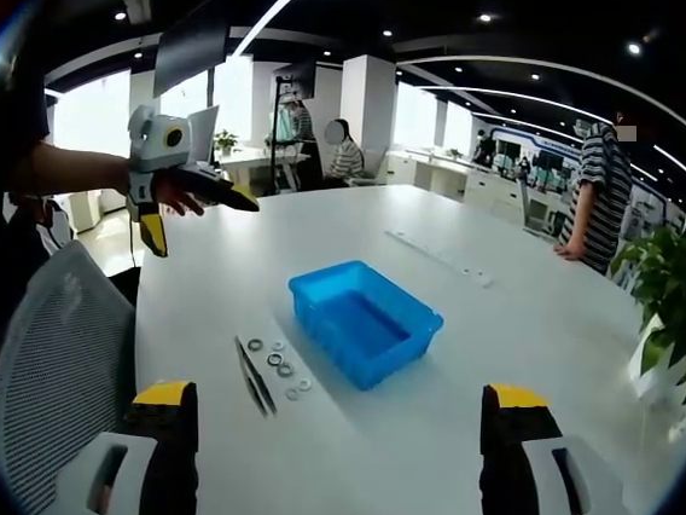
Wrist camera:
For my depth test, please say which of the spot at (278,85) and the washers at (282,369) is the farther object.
spot at (278,85)

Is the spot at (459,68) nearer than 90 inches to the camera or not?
No.

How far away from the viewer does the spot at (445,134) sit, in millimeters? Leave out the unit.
5025

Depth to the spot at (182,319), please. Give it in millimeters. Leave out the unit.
304

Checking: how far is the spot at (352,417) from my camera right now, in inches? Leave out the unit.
8.3

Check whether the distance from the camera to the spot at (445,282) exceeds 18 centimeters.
Yes.

